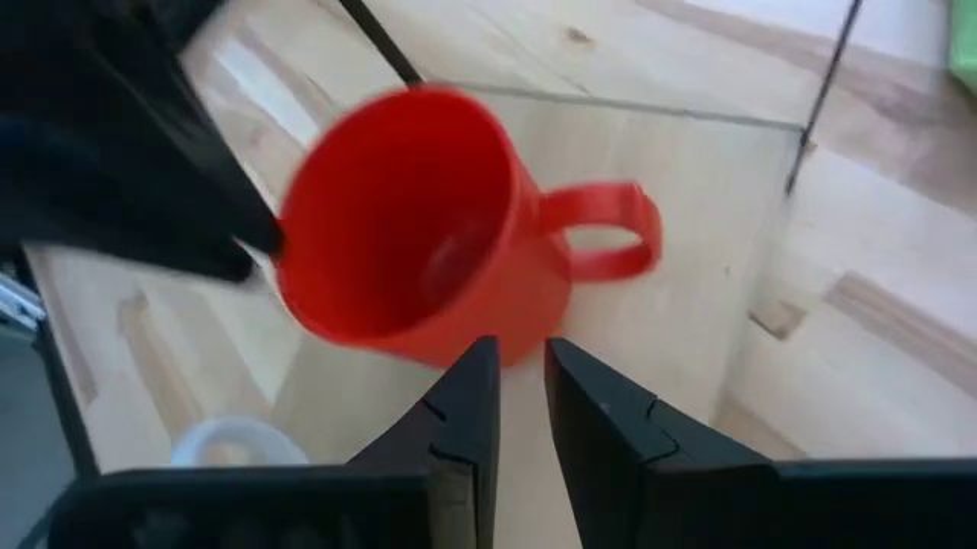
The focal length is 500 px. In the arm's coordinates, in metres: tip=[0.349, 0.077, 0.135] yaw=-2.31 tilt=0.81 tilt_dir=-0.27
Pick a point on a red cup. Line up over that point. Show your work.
Red cup: pixel (412, 229)
Spot straight below the gripper: (643, 406)
Offset right in the picture ≈ -0.073 m
Offset up in the picture ≈ 0.069 m
Picture right, in the arm's axes = (cos(yaw), sin(yaw)) = (cos(-2.31), sin(-2.31)) = (-0.674, -0.739)
Picture up, in the arm's axes = (-sin(yaw), cos(yaw)) = (0.739, -0.674)
Move = offset right × picture right + offset up × picture up = -0.073 × (-0.674, -0.739) + 0.069 × (0.739, -0.674) = (0.100, 0.007) m
Target = tip + move = (0.349, 0.077) + (0.100, 0.007) = (0.449, 0.084) m
Length of the move = √(0.100² + 0.007²) = 0.100 m
Lined up to begin with (within 0.02 m)? 0.100 ≥ 0.02, so no
